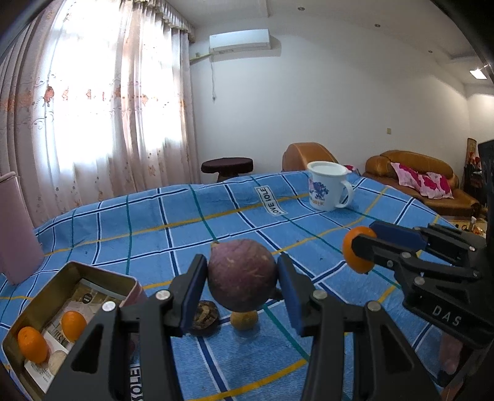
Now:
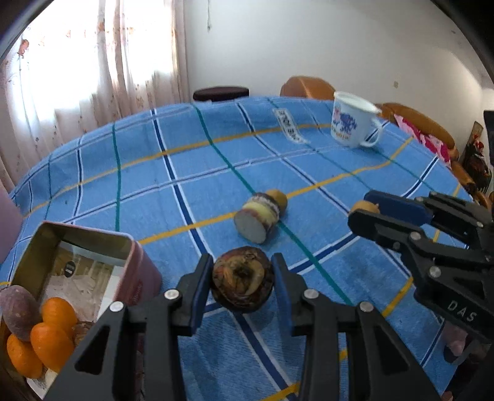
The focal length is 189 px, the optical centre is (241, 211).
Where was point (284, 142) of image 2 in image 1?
[264, 215]
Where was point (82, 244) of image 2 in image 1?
[98, 283]
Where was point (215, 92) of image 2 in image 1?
[221, 164]
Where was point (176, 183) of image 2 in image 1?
[172, 250]
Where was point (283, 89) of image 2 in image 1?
[284, 157]
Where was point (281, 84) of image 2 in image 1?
[282, 153]
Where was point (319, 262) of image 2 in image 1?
[267, 307]
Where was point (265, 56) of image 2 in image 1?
[265, 125]
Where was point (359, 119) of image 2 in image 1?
[330, 185]
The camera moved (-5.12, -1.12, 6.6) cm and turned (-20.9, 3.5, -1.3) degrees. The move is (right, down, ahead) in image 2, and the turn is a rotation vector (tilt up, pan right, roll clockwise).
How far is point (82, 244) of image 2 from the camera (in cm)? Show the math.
In image 1: (98, 283)
Lens distortion: too large to triangulate
Estimated depth ≈ 13.4 cm
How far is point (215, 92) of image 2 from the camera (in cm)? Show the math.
In image 1: (221, 164)
Lens distortion: too large to triangulate
Estimated depth ≈ 165.6 cm
